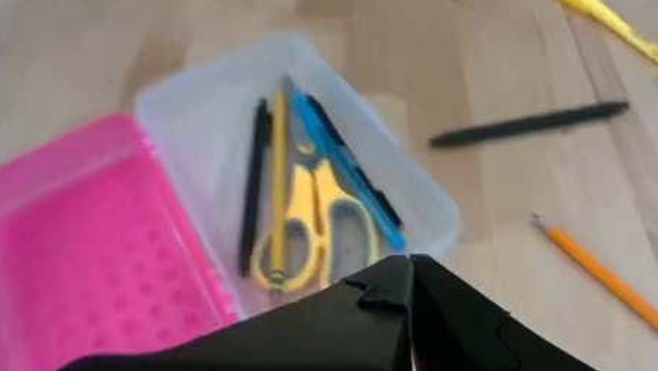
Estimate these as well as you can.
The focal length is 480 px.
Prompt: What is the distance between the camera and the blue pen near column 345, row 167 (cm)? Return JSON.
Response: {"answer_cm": 31.2}

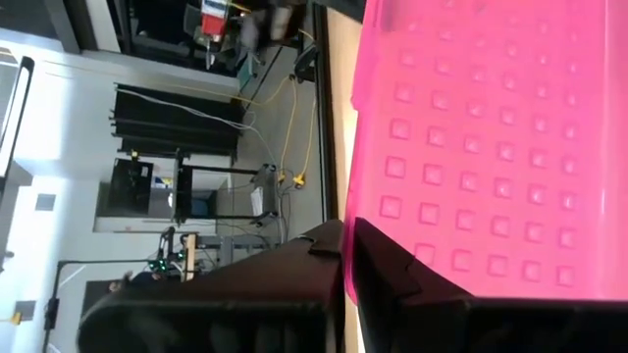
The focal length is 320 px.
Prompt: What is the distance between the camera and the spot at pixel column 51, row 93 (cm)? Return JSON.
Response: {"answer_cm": 370.3}

